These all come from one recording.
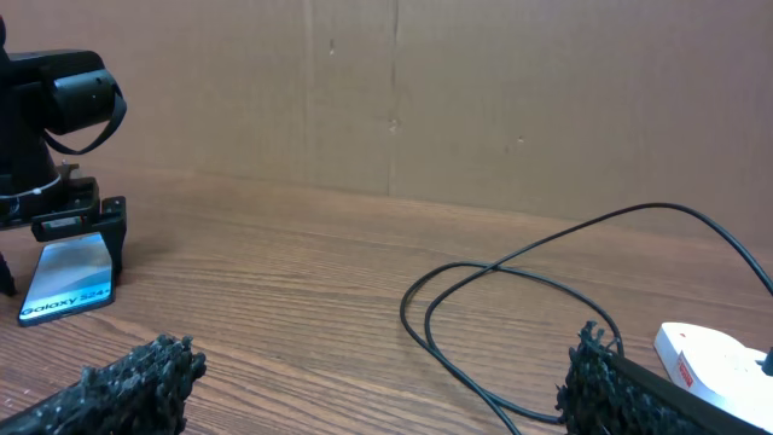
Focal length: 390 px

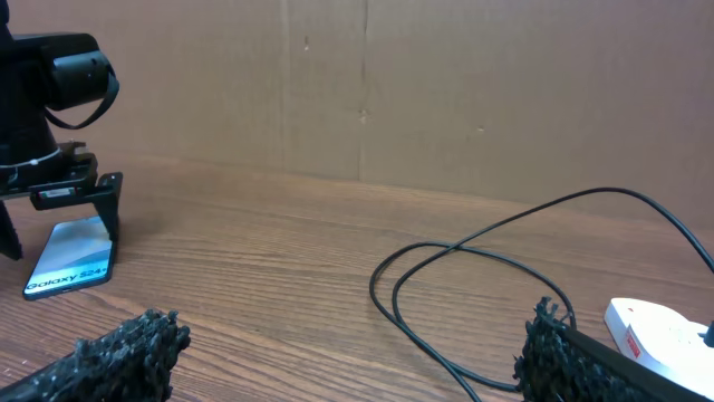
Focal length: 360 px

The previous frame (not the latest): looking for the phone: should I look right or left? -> Left
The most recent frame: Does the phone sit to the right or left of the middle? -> Left
